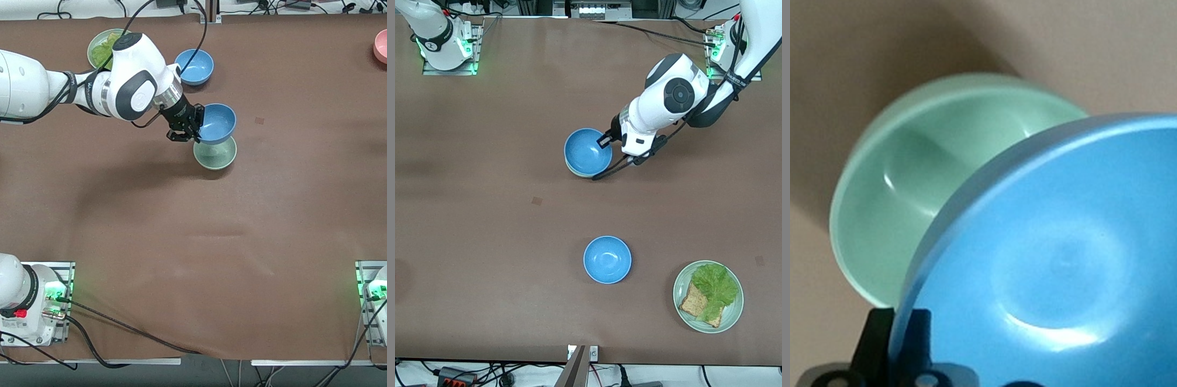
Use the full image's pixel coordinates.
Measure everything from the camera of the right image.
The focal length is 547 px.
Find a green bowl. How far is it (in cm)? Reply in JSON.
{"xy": [921, 186], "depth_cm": 28.1}
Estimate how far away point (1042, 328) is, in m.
0.189
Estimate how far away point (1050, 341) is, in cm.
18.9
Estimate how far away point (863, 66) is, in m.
0.256
